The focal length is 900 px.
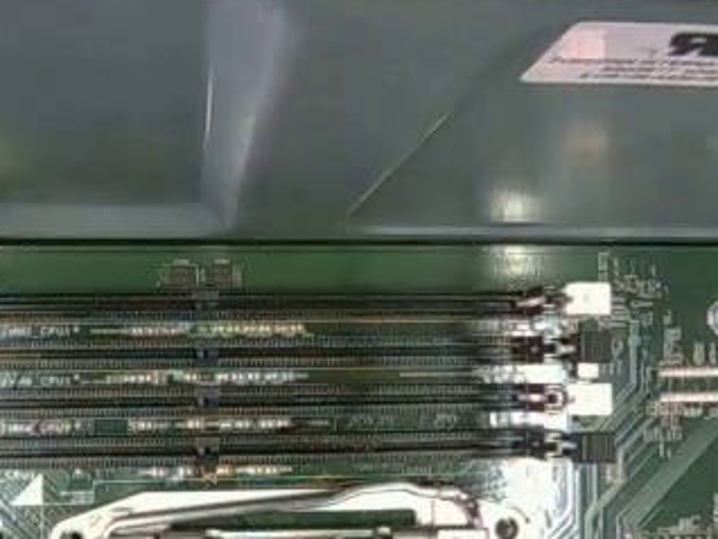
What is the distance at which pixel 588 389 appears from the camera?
189 mm

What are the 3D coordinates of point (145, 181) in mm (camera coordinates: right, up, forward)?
(-37, 15, 155)

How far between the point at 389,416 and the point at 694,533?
77 mm

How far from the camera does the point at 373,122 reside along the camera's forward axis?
0.377ft

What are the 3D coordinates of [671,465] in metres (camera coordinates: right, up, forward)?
(0.072, -0.045, 0.210)

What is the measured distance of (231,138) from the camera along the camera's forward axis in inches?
4.92

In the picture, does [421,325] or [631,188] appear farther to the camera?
[421,325]

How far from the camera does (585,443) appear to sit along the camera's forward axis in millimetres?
187

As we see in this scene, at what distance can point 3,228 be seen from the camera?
18.6 cm

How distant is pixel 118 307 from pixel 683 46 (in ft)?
0.429

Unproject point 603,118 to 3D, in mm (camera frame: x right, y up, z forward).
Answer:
(30, 18, 116)

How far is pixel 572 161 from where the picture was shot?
0.136 metres

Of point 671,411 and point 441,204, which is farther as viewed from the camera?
point 671,411

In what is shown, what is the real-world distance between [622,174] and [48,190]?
9.9 cm

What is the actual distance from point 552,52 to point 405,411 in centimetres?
11.8

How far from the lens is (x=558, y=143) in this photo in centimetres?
12.6

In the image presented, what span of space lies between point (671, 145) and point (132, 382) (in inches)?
4.56

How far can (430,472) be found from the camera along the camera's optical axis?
19.8 cm

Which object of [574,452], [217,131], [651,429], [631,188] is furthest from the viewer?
[651,429]

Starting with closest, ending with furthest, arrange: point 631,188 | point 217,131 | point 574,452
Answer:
1. point 217,131
2. point 631,188
3. point 574,452

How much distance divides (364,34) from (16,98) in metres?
0.049

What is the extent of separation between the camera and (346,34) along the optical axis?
0.087 meters

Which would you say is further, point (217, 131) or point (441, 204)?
point (441, 204)
